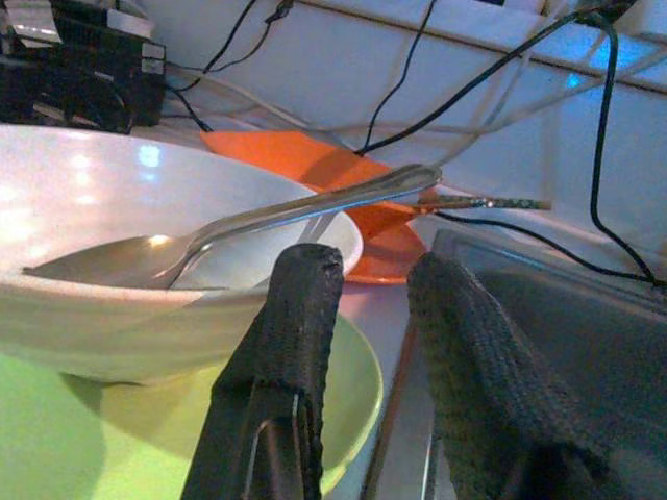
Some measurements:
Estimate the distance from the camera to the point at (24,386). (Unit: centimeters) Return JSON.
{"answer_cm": 14.5}
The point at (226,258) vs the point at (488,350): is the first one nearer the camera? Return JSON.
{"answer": false}
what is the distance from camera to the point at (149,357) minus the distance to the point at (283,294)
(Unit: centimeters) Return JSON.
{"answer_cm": 4.0}
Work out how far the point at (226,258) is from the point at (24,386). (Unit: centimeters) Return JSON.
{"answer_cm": 8.9}
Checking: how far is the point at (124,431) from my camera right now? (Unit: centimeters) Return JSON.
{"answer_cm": 14.0}
